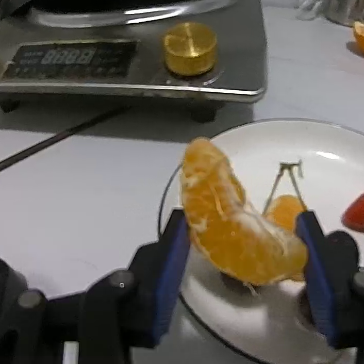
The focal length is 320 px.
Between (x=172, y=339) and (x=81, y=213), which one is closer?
(x=172, y=339)

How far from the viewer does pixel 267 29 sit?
1.523 ft

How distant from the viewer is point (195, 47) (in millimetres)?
199

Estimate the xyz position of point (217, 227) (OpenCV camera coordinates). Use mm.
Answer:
(12, 16, 112)

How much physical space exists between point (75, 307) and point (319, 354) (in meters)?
0.114

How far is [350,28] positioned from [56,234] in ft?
1.953

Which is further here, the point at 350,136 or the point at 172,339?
the point at 350,136

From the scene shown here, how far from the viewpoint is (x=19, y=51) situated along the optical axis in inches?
9.98

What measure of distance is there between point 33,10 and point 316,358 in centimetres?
40.4

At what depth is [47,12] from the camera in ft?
0.938

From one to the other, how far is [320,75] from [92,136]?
27.6 cm

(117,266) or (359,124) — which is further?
(359,124)

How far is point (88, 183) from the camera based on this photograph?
0.789 feet

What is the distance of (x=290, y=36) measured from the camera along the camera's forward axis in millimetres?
441

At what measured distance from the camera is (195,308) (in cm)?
13.6

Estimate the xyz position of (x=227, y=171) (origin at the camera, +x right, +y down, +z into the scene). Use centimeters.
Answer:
(1.6, -0.4, 11.2)

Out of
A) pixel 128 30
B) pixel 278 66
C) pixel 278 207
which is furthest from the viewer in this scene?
pixel 278 66

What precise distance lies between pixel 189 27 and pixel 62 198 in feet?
0.516

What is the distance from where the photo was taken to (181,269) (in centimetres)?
10.7

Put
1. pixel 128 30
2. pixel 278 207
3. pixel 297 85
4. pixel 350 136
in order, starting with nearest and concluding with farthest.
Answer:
pixel 278 207 → pixel 350 136 → pixel 128 30 → pixel 297 85

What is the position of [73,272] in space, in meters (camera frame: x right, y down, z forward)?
(-0.070, 0.058, 0.187)

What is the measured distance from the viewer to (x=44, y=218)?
21.7 centimetres

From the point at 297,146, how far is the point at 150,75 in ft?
0.403
